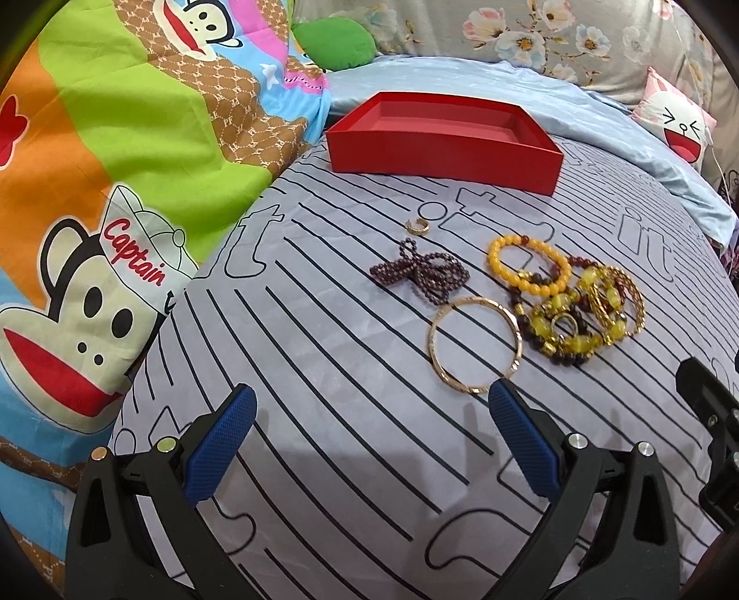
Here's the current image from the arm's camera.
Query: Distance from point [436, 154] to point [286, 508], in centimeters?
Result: approx. 29.4 centimeters
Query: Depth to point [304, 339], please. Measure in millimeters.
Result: approx. 163 millimeters
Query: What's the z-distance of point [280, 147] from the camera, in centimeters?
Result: approx. 32.7 centimeters
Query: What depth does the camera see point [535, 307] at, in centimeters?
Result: approx. 15.5 centimeters
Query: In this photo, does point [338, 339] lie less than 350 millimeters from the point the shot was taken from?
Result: yes
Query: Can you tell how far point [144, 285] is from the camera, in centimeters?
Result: approx. 19.4 centimeters
